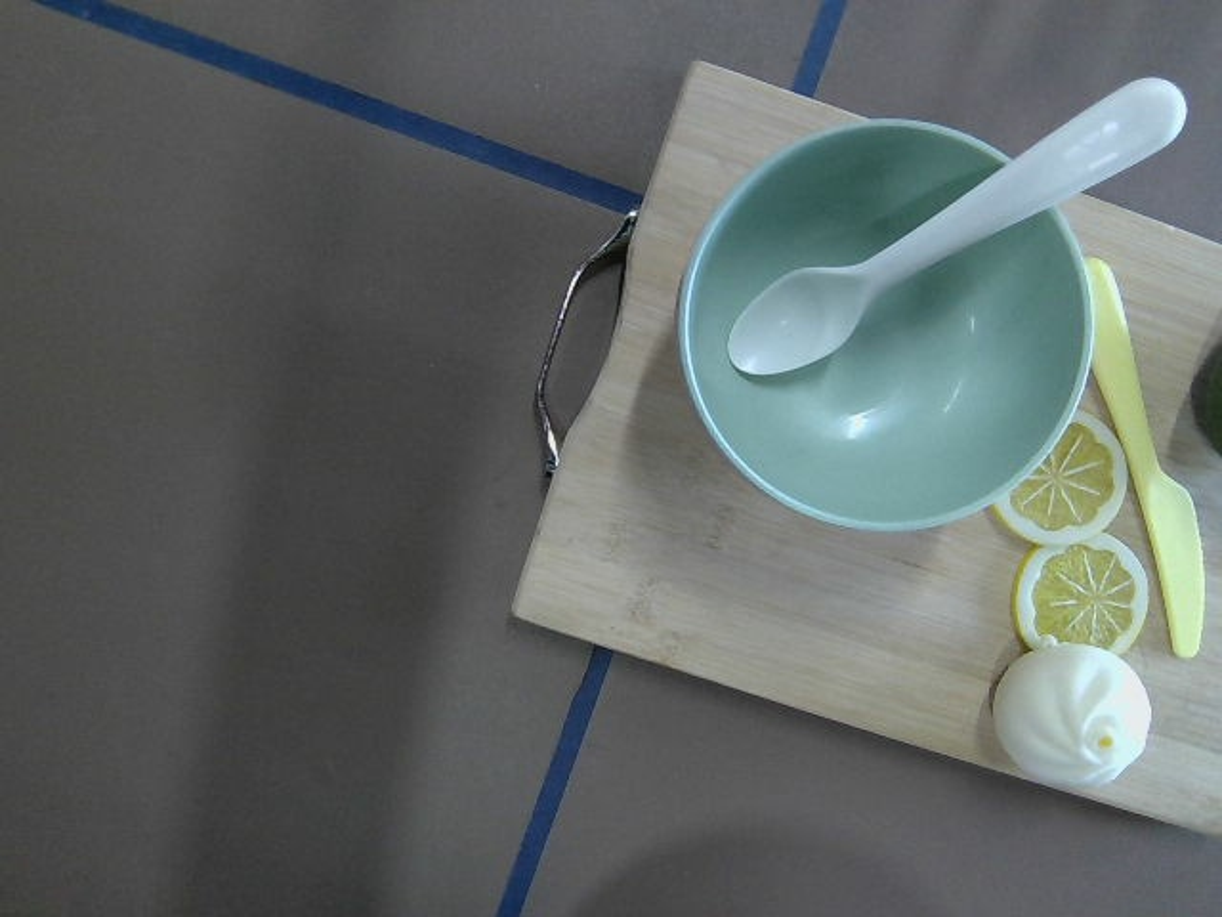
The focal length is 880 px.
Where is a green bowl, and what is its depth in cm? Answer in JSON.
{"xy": [902, 434], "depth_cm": 33.7}
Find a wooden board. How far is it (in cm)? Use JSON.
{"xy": [663, 562], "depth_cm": 36.6}
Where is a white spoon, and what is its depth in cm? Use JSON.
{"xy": [808, 314], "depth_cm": 32.7}
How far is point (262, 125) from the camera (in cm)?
36.0
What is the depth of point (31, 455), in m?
0.362
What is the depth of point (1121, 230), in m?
0.369
